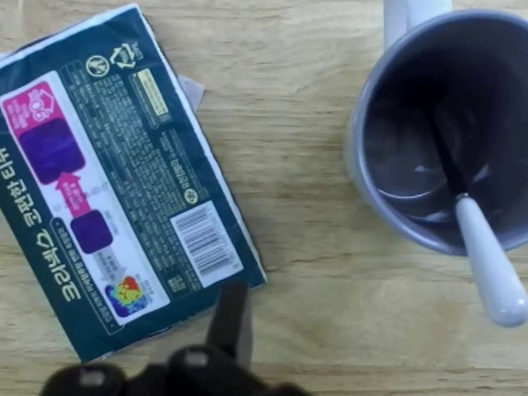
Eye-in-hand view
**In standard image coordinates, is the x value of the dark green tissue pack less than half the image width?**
yes

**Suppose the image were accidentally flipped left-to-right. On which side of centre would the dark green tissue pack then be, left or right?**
right

